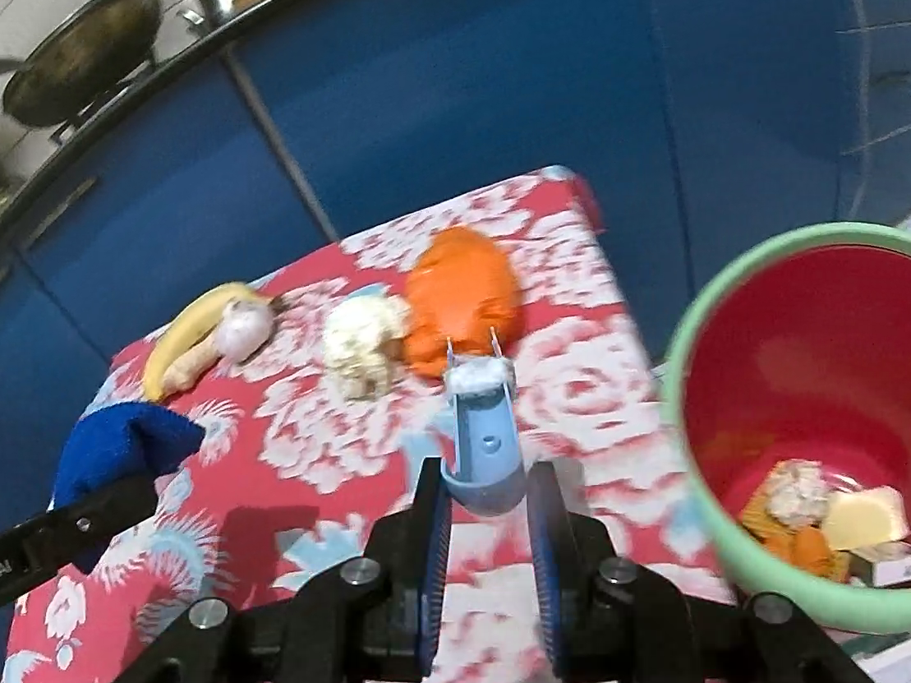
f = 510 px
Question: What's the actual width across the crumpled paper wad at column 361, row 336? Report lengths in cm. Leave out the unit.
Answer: 4.6

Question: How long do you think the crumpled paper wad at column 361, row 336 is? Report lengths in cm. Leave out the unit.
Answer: 6.4

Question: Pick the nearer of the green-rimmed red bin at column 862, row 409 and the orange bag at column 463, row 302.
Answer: orange bag

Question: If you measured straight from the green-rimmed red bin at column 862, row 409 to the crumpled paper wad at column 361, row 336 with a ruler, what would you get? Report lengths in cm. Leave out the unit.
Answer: 38.9

